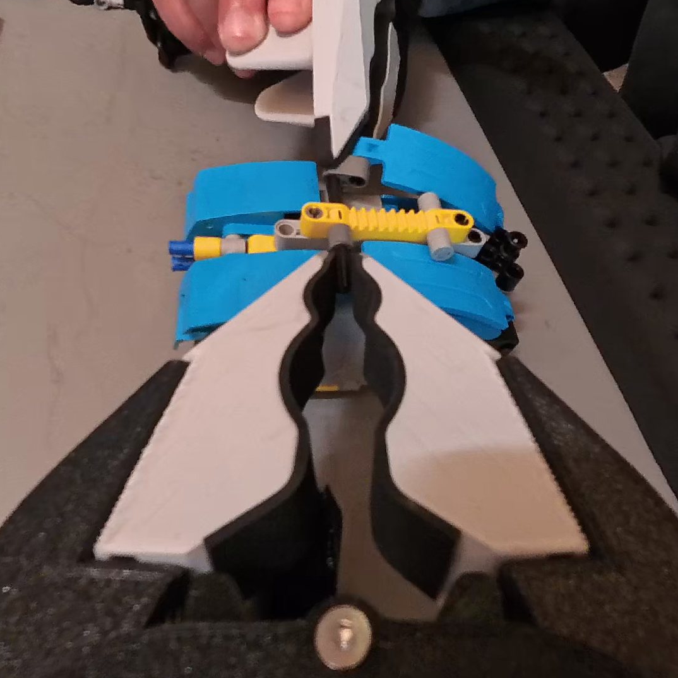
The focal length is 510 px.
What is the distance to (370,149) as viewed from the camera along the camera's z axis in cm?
17.0

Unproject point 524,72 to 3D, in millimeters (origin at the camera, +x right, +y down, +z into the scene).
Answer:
(116, -167, 303)

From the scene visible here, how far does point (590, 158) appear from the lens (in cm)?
26.8

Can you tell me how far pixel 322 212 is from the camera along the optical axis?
0.153 metres

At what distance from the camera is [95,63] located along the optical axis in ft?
0.874

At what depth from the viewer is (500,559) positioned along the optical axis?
0.211 feet

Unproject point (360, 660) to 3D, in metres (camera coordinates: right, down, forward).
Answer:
(0.002, 0.032, 0.053)

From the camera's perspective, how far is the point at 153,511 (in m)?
0.070

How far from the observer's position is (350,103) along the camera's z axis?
16.5 cm

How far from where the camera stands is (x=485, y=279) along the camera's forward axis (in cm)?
16.5

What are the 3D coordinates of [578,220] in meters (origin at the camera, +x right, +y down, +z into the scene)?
(0.120, -0.060, 0.246)

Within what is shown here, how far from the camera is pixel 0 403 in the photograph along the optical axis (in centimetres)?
17.1
